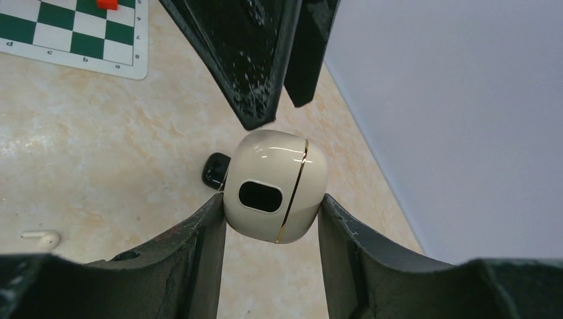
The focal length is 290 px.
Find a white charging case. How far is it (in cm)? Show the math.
Position in the image: (276, 179)
Endpoints: (261, 240), (288, 133)
Apparent size = sqrt((288 - 261)**2 + (240 - 133)**2) = 110 px
Real size ~ 4.8 cm
Depth = focal length * real size / apparent size = 290 * 4.8 / 110 = 12.7 cm
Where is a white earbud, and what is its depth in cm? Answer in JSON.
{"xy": [50, 238], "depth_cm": 28.7}
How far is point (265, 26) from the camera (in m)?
0.094
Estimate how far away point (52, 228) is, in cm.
29.7
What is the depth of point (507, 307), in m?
0.031
